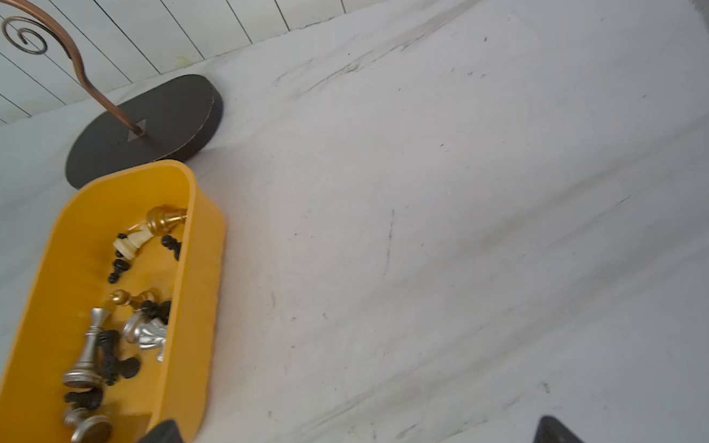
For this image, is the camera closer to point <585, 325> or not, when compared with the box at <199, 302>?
Yes
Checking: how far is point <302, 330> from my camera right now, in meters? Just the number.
0.298
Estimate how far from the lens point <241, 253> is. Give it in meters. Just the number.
0.349
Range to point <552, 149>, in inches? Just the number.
11.6
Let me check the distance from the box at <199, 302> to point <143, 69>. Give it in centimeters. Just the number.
40.2
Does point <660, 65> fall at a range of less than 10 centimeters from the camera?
No
